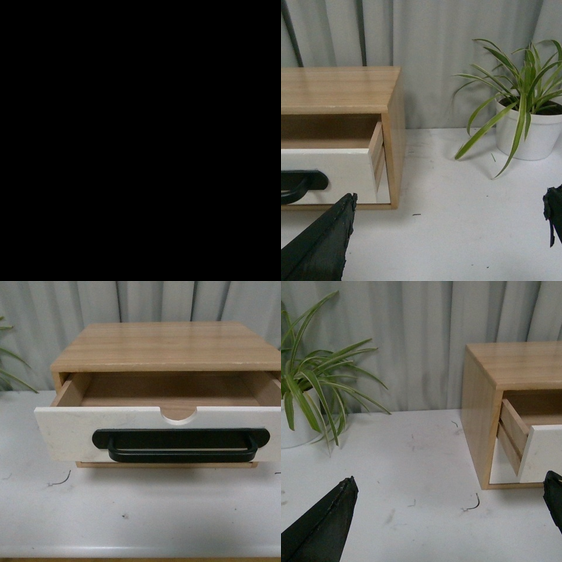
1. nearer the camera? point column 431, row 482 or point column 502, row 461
point column 502, row 461
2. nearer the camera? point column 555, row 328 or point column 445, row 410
point column 555, row 328
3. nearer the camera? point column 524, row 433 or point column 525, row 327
point column 524, row 433
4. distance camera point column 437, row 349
roughly 23.7 in
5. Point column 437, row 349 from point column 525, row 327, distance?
roughly 8.8 in
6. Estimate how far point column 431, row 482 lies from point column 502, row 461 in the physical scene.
roughly 5.5 in
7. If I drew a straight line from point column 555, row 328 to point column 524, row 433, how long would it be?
roughly 16.6 in
